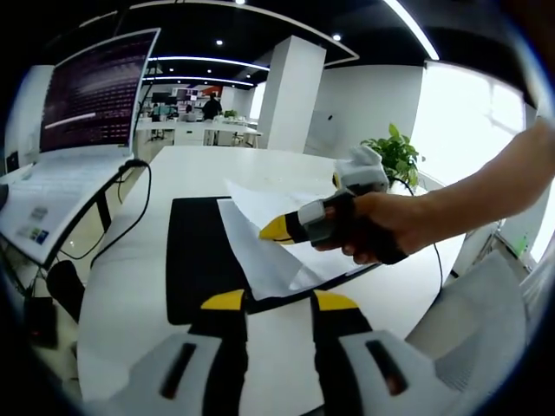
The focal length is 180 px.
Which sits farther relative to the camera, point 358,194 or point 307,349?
point 358,194

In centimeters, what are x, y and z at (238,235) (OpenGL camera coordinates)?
(-7.5, -5.1, -32.9)

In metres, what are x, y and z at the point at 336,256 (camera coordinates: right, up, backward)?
(0.104, -0.089, -0.313)

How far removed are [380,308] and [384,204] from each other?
17.5cm

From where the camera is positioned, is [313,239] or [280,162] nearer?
[313,239]

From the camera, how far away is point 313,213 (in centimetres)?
21.6

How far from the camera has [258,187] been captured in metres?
0.557

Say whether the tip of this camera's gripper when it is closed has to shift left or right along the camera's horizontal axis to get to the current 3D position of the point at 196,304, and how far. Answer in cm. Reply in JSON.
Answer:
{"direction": "left", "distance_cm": 10.7}

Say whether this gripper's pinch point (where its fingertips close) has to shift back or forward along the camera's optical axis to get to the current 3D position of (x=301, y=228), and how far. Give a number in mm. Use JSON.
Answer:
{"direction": "forward", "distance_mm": 115}

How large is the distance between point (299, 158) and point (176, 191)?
2.766 ft

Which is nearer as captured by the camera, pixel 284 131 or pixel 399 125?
pixel 399 125

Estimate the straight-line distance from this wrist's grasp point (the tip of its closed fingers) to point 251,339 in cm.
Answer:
10.9

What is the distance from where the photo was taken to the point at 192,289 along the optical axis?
0.673ft

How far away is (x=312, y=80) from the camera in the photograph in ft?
8.428

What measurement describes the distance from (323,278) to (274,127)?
2886mm

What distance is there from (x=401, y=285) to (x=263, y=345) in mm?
279

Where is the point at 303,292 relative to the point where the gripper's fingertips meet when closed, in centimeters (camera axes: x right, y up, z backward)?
(3.0, -6.4, -12.7)

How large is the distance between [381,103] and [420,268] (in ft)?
10.048

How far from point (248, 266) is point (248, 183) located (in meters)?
0.355

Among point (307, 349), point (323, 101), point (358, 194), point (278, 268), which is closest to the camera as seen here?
point (307, 349)

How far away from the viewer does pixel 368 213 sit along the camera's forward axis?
195 mm

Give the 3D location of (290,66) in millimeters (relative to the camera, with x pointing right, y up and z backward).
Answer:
(184, 2301, -2307)

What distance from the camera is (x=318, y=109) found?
3.568 m

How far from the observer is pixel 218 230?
333 mm

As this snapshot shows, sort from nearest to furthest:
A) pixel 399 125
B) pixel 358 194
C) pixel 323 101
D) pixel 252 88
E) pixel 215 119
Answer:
1. pixel 358 194
2. pixel 399 125
3. pixel 215 119
4. pixel 323 101
5. pixel 252 88

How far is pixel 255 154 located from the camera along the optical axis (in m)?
0.968

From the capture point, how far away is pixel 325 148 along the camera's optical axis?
350.1 cm
